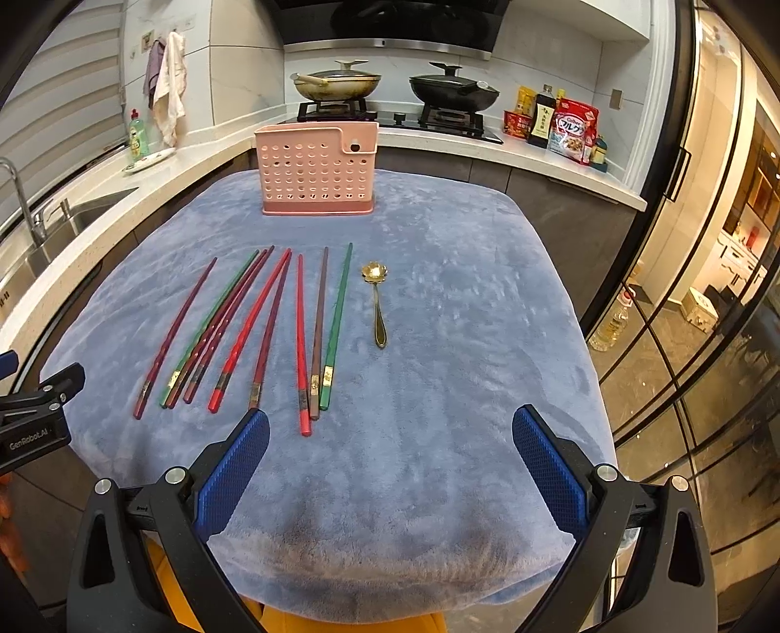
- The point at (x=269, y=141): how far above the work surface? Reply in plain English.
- Its height is 126mm.
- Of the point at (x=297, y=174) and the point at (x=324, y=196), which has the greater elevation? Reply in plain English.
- The point at (x=297, y=174) is higher.
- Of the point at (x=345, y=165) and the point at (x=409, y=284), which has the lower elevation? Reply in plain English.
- The point at (x=409, y=284) is lower.
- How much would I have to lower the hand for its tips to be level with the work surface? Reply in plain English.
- The drop is 101mm.
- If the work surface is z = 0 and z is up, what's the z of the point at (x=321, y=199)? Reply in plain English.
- It's 26mm up.
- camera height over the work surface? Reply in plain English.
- The camera is at 221mm.
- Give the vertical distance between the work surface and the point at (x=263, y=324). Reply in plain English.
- It's 0mm up.
